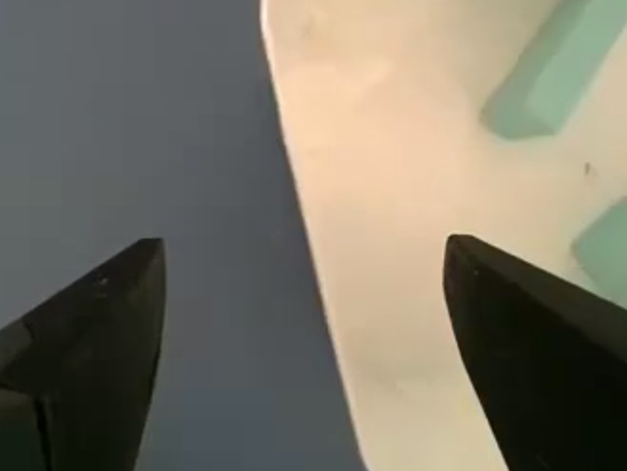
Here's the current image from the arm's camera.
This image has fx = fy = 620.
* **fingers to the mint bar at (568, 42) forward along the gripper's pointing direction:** 9.0 cm
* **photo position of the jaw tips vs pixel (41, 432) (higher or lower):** higher
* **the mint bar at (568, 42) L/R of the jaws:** right
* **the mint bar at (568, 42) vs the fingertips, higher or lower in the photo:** higher
